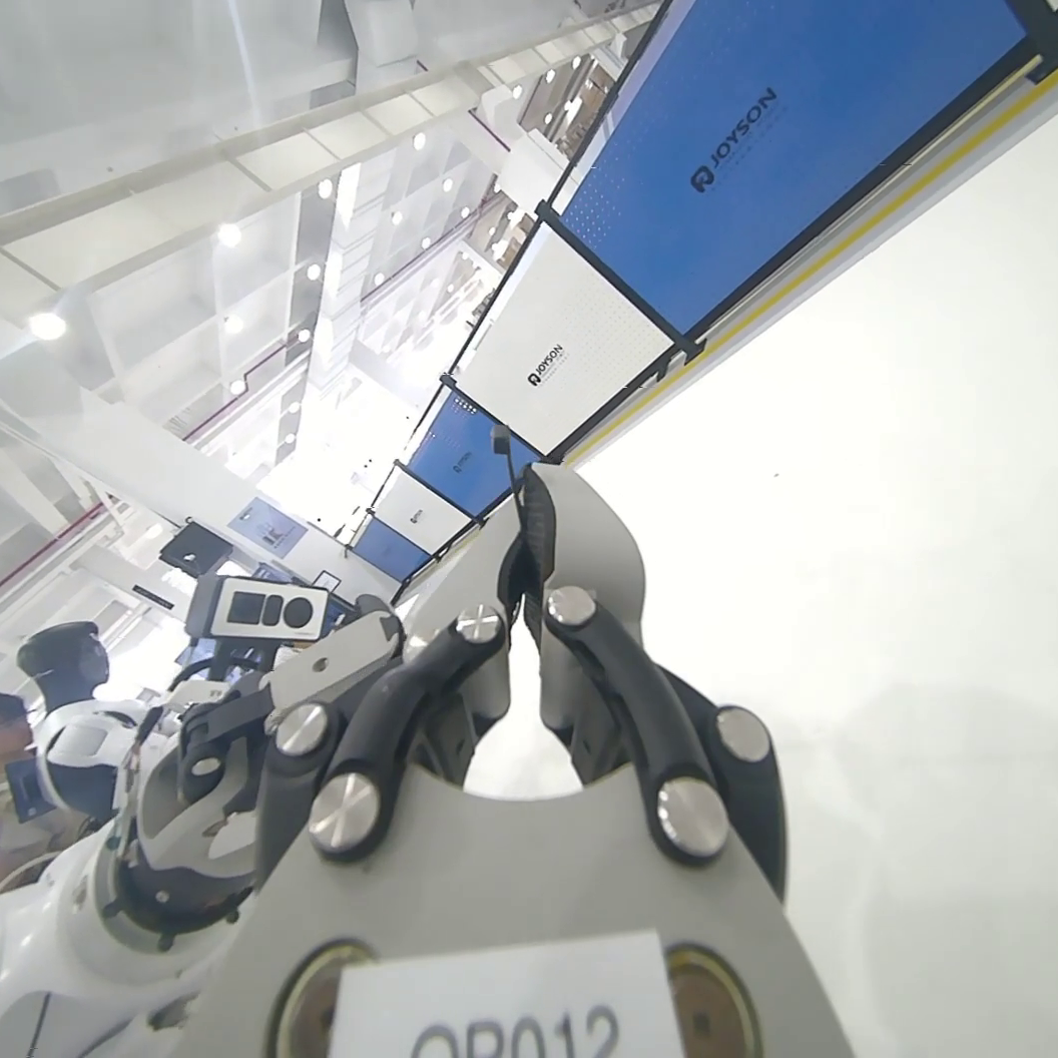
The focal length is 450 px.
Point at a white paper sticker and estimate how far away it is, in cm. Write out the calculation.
Position in the image: (498, 1003)
Edges: (338, 994), (670, 994)
Span in the image = 670 - 338 = 332 px
Physical span ≈ 3.4 cm
Depth = focal length × physical span / span in the image = 450 × 3.4 / 332 = 4.6 cm
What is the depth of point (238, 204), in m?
3.20
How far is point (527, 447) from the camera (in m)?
2.75
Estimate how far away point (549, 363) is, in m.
2.35
